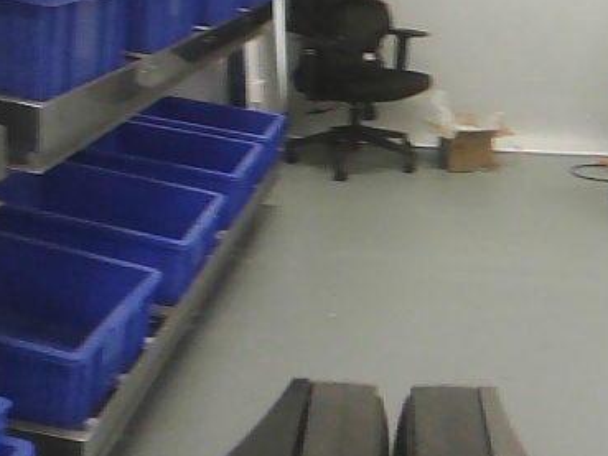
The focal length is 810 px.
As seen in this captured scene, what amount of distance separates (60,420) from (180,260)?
0.510 metres

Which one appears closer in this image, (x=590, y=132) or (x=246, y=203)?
(x=246, y=203)

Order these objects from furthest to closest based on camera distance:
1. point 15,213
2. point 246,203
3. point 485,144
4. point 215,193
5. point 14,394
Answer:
point 485,144 → point 246,203 → point 215,193 → point 15,213 → point 14,394

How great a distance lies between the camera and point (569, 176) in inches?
138.74

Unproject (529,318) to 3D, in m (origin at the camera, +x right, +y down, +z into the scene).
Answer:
(0.638, 0.256, 2.252)

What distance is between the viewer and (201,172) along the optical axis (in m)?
2.290

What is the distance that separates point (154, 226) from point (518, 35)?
2.345 meters

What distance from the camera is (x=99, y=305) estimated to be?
1.654 metres

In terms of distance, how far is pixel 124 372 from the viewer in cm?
155.6

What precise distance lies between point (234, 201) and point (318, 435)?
2.242 m

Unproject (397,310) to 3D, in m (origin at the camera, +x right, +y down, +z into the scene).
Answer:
(0.272, 0.238, 2.333)

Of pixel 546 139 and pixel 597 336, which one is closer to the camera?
pixel 597 336

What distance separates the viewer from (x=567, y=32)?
372.1 cm

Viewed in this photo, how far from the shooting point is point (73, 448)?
52.81 inches

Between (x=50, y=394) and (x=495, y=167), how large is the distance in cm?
270.8

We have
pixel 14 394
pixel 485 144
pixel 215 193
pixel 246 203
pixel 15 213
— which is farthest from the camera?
pixel 485 144

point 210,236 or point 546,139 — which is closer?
point 210,236

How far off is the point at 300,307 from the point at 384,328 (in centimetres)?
27.4

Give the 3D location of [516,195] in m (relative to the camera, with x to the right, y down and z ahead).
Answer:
(0.876, -0.137, 3.297)

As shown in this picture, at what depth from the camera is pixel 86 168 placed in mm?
2088

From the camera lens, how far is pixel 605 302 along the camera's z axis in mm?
2342

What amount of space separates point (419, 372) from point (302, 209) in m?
1.312

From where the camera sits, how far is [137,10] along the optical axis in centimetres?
154.3
